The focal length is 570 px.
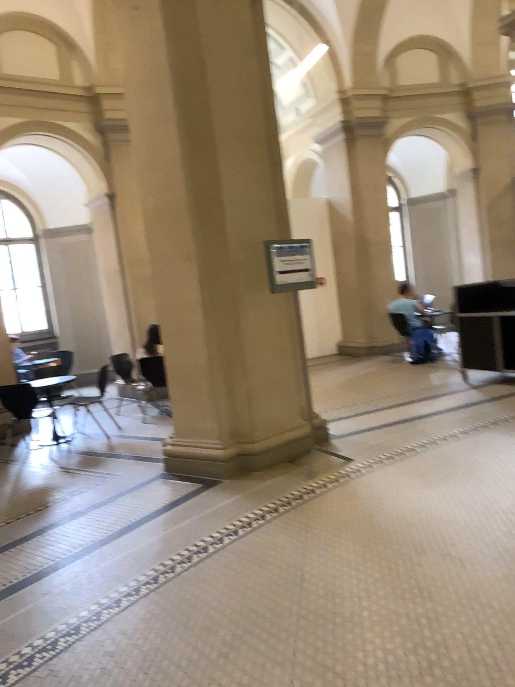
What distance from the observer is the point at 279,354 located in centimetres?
489

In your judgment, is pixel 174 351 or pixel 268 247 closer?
pixel 268 247

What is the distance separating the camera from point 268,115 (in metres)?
4.82

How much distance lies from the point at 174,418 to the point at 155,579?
1.92 m

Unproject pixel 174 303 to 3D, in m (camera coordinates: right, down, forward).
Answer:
(-0.69, -0.31, 4.68)

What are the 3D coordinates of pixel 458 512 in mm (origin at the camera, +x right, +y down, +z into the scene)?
(1180, 1009, 3381)

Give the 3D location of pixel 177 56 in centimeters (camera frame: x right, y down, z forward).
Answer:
(-64, -224, 450)

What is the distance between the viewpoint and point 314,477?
430 cm

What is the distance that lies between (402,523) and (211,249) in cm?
250

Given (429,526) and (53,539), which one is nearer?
(429,526)

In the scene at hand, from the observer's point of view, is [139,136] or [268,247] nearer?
[268,247]

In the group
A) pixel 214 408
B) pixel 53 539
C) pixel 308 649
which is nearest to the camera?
pixel 308 649

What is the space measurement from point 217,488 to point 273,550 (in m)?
1.21

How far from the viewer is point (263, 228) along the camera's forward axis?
187 inches

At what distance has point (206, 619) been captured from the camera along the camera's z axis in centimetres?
259

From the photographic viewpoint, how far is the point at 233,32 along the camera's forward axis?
459 cm

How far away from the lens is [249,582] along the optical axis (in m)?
2.87

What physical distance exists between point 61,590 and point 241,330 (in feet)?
7.63

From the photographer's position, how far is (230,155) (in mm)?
4609

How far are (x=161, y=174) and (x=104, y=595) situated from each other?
3.12 meters

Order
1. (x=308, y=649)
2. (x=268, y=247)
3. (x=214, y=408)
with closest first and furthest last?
(x=308, y=649) < (x=268, y=247) < (x=214, y=408)

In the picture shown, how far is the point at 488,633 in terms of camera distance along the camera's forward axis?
2.27 m

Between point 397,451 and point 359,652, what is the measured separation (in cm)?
254
